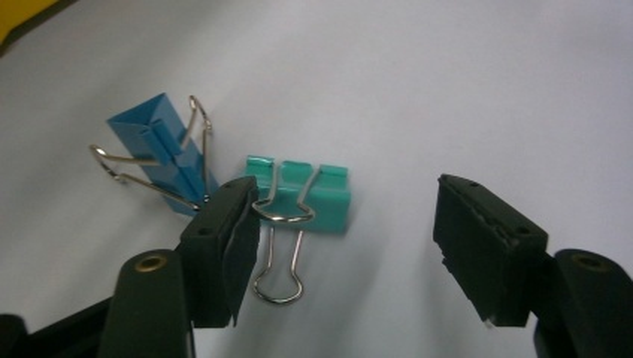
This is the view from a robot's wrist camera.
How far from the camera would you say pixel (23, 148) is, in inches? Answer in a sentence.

The camera sees pixel (23, 148) at a depth of 5.3 inches.

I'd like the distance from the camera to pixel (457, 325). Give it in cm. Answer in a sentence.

The estimated depth of pixel (457, 325) from the camera is 12.0 centimeters.

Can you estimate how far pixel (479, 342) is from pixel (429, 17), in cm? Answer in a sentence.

The estimated distance from pixel (479, 342) to pixel (429, 17) is 17.8 centimeters.

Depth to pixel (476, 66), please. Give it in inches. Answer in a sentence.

The camera is separated from pixel (476, 66) by 7.1 inches.

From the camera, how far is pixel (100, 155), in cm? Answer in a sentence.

From the lens, pixel (100, 155) is about 13.5 centimeters away.

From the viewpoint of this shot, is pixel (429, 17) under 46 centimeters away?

Yes

